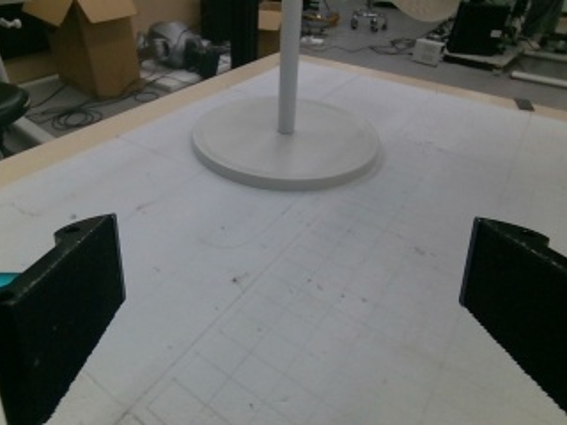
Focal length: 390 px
Is the point at column 555, row 38 less than 700 cm away from where the picture was taken?
Answer: Yes
Identify whichever of the point at column 247, row 41 and the point at column 443, row 406 lies farther from the camera.
Answer: The point at column 247, row 41
Which is nearer to us in this shot, the point at column 4, row 48 or the point at column 107, row 390?
Answer: The point at column 107, row 390
